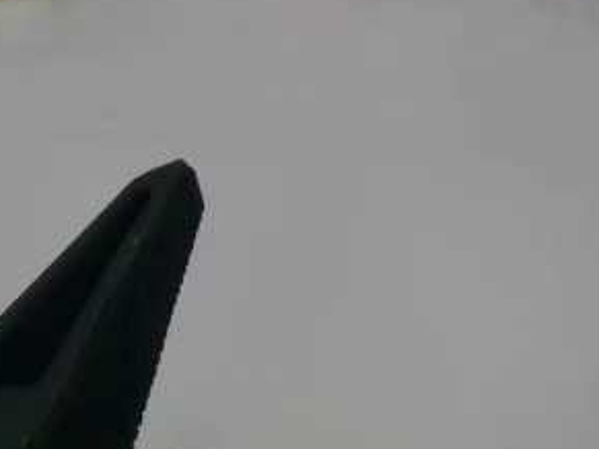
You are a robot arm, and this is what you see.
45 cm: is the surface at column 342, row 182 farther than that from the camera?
No

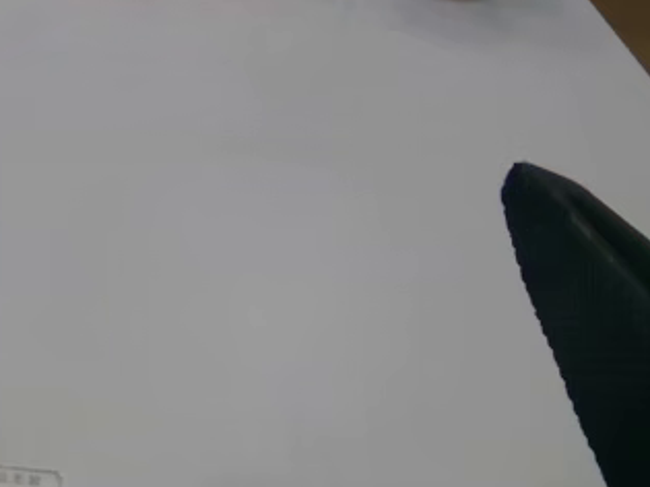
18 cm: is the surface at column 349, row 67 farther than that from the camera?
Yes

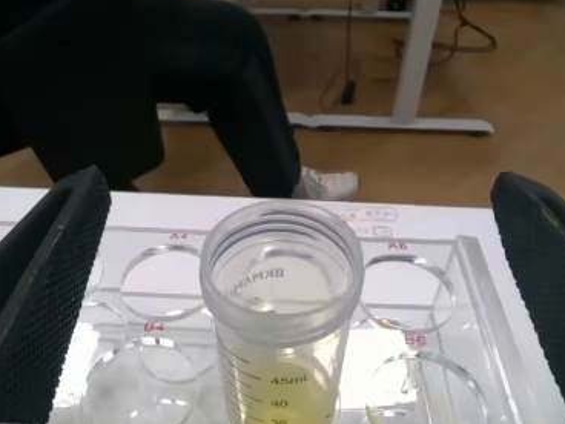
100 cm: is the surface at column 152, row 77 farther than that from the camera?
No

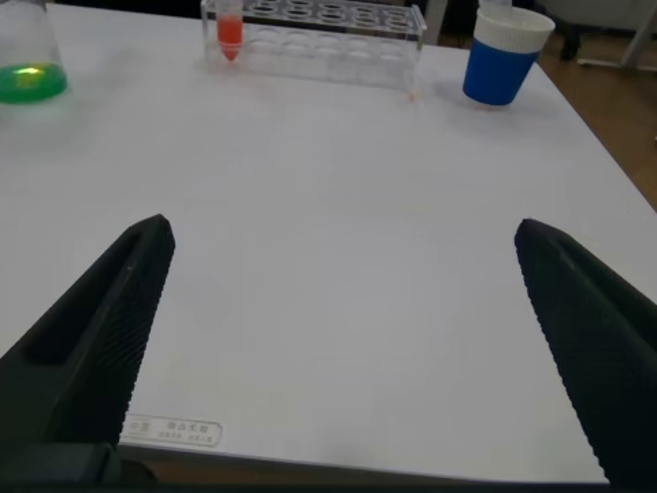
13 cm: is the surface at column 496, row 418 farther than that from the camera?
Yes

